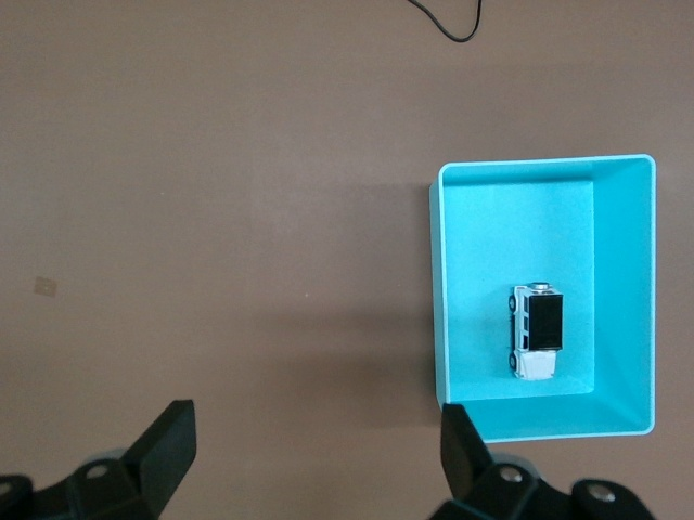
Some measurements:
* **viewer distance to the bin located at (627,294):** 0.505 meters
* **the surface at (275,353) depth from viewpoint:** 0.572 meters
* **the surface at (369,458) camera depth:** 0.582 meters
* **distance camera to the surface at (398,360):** 0.574 meters
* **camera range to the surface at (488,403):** 0.566 meters
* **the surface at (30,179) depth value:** 0.556 meters
